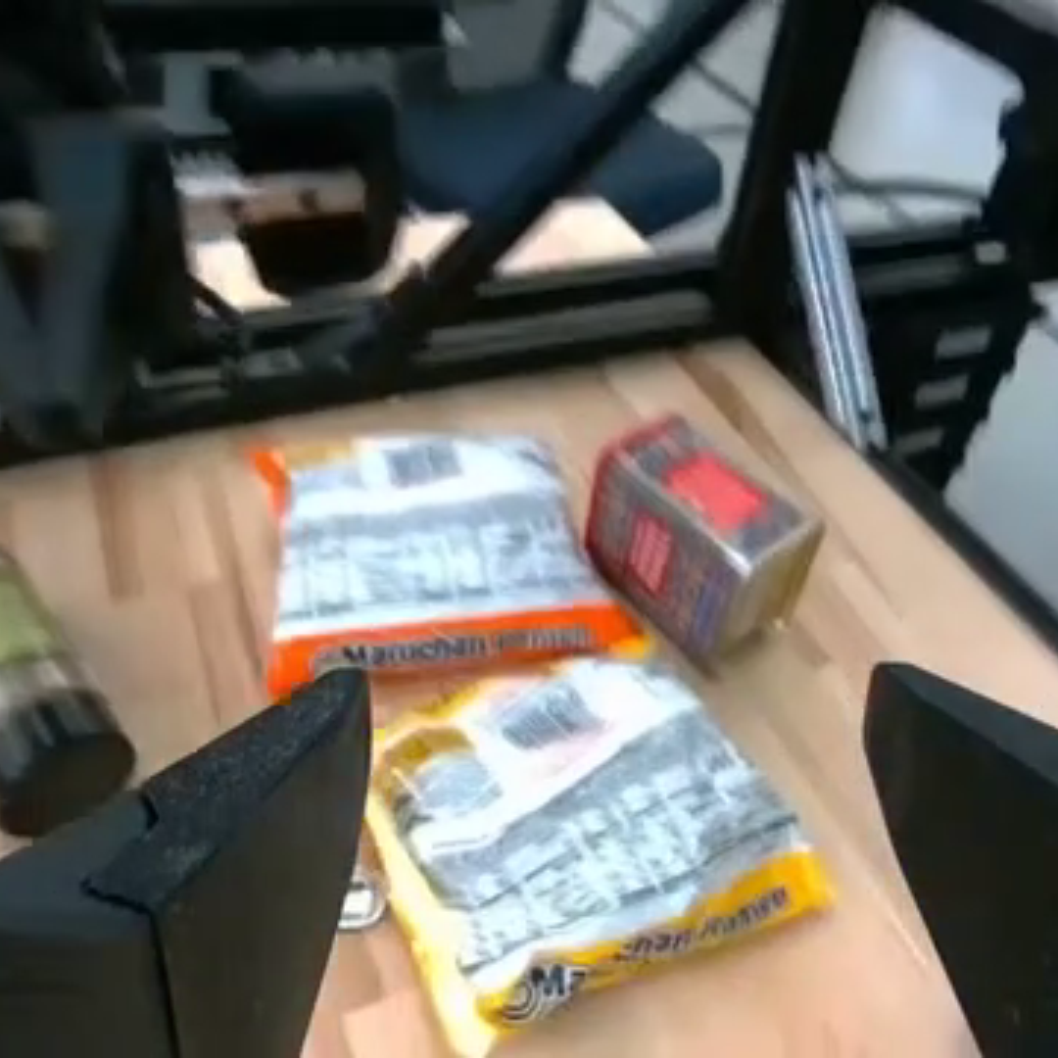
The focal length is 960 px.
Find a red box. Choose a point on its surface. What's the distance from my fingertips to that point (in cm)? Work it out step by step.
Where the fingertips would meet: pixel (622, 705), depth ≈ 11.0 cm
Red box: pixel (697, 536), depth ≈ 35.3 cm
Ahead = object depth - fingertip depth = 35.3 - 11.0 = 24.3 cm
Right of the fingertips ≈ 5.0 cm
Down from the fingertips ≈ -2.0 cm
Total distance = √(ahead² + right² + down²) = √(24.3² + 5.0² + (-2.0)²) = 24.9 cm
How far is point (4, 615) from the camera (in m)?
0.316
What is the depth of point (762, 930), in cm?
30.6
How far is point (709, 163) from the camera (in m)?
1.517
